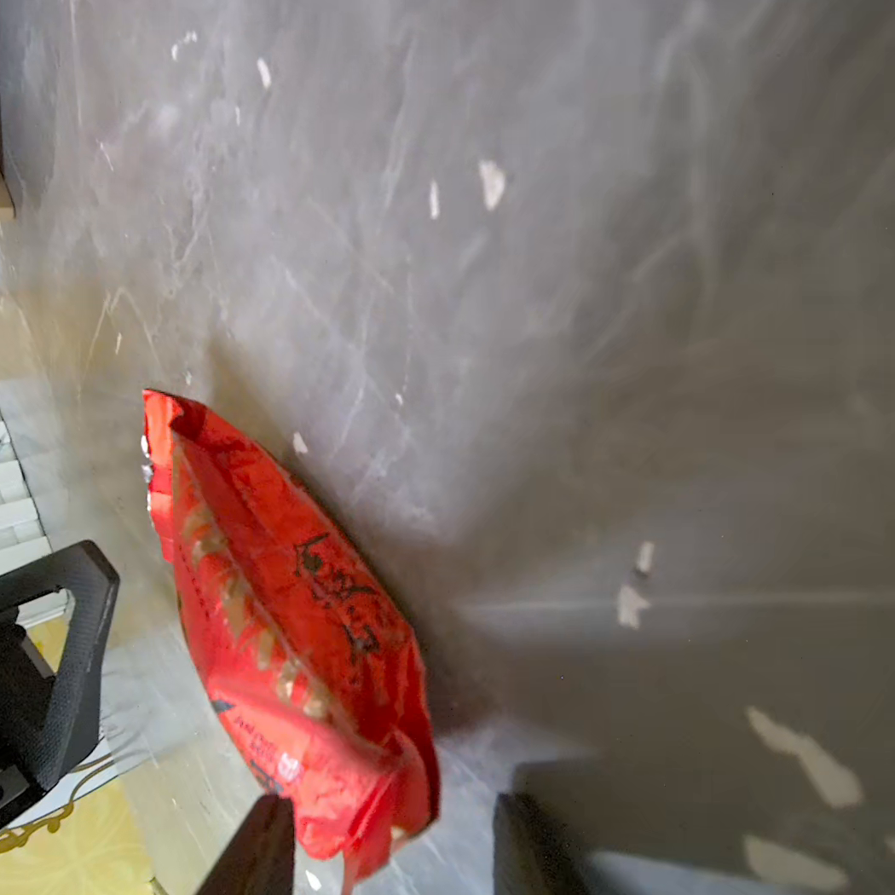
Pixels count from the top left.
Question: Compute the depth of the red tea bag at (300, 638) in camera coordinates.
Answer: 9.7 centimetres

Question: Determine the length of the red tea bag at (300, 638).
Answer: 9.7 centimetres

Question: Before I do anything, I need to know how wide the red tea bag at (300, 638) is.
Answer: 3.7 centimetres

